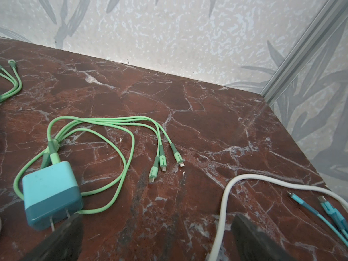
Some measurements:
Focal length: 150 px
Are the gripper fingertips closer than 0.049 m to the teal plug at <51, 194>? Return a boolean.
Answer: false
